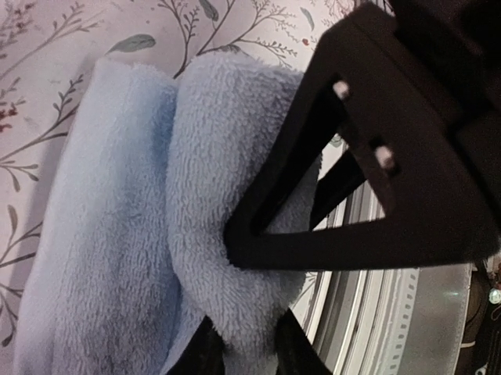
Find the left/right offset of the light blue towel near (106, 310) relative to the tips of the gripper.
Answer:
left 4.9 cm
